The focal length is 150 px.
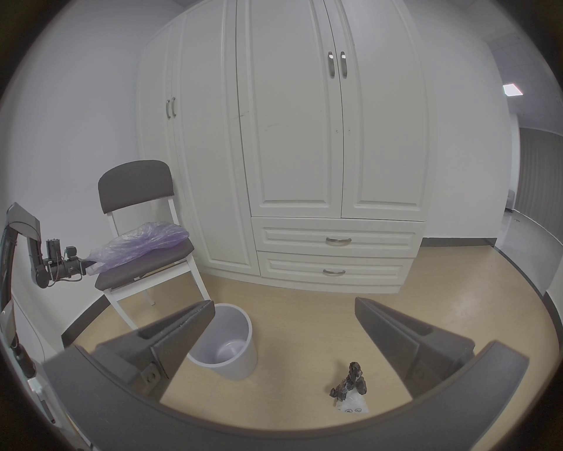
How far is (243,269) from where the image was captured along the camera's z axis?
864 millimetres

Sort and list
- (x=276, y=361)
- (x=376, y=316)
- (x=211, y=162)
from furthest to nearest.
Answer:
(x=211, y=162)
(x=276, y=361)
(x=376, y=316)

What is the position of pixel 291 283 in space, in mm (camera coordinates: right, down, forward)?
(56, 321, 825)

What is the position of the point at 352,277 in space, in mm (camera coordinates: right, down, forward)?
(362, 261, 707)

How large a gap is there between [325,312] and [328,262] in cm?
25.3

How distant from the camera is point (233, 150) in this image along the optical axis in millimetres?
592

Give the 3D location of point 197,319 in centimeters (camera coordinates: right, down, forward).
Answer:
(-4.5, 5.0, 6.7)

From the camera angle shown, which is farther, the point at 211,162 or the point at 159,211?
the point at 159,211

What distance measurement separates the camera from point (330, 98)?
432 millimetres

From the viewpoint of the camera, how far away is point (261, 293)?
83.3 centimetres

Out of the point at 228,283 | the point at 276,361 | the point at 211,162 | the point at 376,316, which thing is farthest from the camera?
the point at 228,283

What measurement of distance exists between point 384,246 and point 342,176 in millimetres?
365

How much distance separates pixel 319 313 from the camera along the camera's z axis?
2.230ft

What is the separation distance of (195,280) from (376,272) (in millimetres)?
821

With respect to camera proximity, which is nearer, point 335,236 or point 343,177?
point 343,177

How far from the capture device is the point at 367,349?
466 mm

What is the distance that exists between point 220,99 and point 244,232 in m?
0.627

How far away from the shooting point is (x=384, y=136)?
17.26 inches

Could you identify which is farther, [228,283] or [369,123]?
[228,283]

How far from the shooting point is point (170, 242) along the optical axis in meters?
0.444

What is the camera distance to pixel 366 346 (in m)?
0.477

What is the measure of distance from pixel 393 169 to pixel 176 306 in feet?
4.168

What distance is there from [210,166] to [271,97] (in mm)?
402
